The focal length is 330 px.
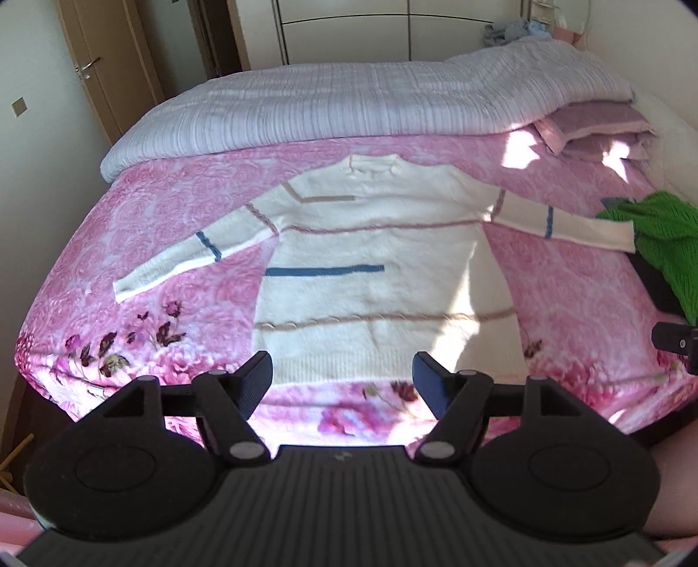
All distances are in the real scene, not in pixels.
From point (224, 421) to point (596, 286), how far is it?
0.73m

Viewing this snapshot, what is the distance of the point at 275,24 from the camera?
68.17 inches

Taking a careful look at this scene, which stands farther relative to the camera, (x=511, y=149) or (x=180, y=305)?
(x=511, y=149)

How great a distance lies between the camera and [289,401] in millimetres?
462

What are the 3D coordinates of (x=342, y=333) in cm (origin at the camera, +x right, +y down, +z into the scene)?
(0.0, 9.0, 52.0)

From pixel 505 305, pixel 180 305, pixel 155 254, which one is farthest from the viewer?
pixel 155 254

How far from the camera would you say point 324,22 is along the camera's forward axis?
5.723ft

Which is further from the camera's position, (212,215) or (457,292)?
(212,215)

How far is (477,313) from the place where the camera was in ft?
1.71

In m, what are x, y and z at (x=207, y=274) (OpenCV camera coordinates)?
(-0.285, -0.005, 0.644)

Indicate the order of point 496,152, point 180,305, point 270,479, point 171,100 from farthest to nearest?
1. point 171,100
2. point 496,152
3. point 180,305
4. point 270,479

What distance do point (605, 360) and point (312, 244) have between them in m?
0.62

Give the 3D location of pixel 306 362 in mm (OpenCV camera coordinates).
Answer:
(-56, 133, 493)

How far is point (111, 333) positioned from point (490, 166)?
3.409 ft

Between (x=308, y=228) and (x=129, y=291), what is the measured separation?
42.9 cm

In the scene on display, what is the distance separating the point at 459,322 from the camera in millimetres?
515

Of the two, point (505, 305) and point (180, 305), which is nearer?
point (505, 305)

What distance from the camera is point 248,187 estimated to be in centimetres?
84.9

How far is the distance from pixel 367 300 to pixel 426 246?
17.6 cm

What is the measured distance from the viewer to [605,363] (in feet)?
1.38

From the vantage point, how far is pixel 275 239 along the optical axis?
0.70 meters

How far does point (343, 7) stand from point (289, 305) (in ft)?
7.18

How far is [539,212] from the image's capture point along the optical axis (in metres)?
0.69
